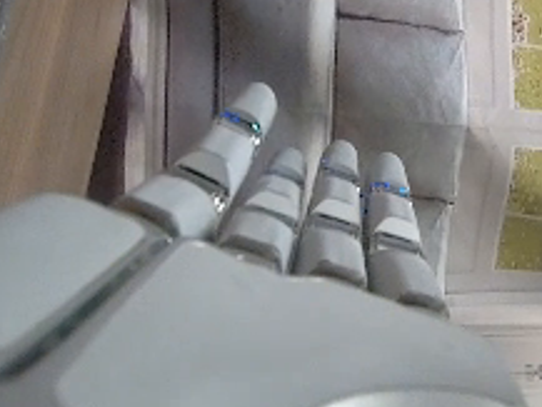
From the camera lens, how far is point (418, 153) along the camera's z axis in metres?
0.599

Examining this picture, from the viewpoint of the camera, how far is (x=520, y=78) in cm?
58.0

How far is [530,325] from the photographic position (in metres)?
0.636

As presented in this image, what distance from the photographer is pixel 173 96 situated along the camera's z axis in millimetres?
602

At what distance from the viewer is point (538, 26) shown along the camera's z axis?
0.588 meters

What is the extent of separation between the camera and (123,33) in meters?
0.599

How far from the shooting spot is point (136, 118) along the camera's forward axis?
23.55 inches

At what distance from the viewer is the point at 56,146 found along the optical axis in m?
0.473
